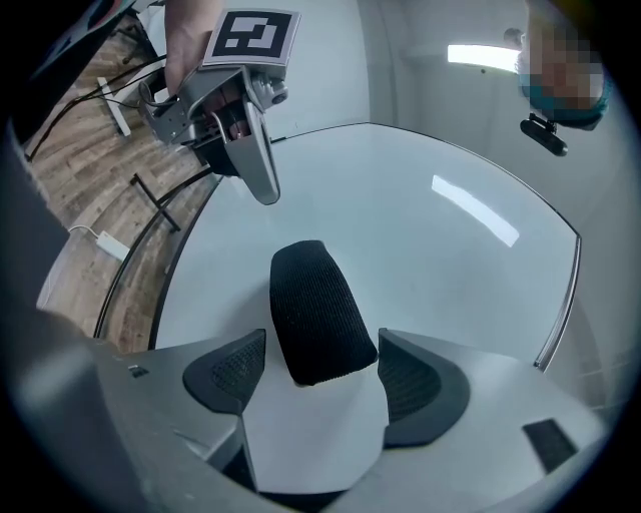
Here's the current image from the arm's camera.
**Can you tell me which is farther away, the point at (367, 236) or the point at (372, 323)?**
The point at (367, 236).

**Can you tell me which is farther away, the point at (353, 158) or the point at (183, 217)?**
The point at (183, 217).

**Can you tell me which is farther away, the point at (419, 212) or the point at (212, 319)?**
The point at (419, 212).

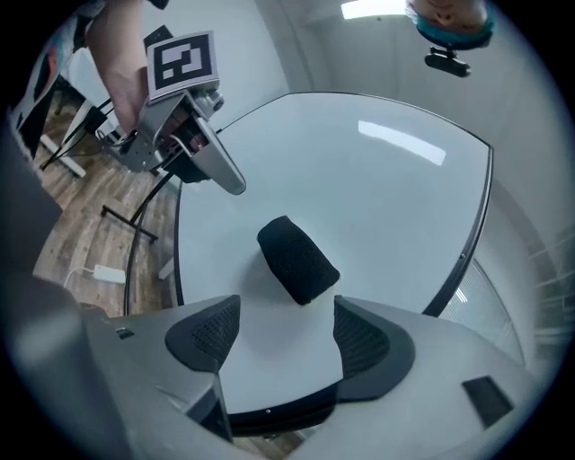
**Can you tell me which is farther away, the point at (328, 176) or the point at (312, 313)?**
The point at (328, 176).

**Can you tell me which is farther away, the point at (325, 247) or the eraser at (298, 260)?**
The point at (325, 247).

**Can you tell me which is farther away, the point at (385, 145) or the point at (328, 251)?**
The point at (385, 145).

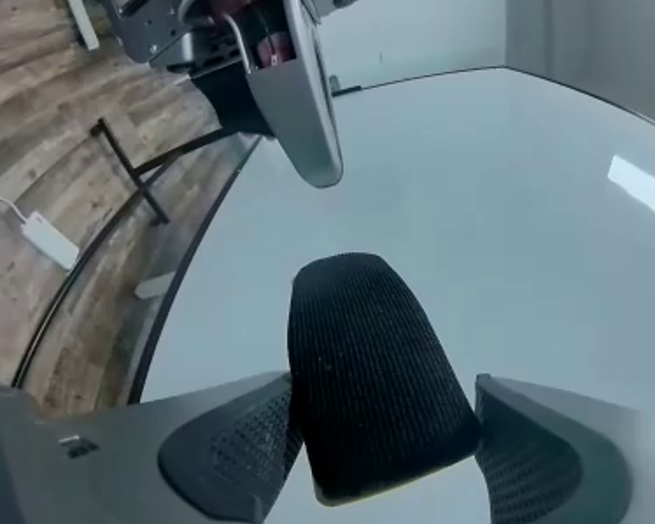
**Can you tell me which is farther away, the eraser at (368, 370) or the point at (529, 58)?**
The point at (529, 58).

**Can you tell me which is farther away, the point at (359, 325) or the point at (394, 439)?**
The point at (359, 325).

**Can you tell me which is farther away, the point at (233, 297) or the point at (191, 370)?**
The point at (233, 297).

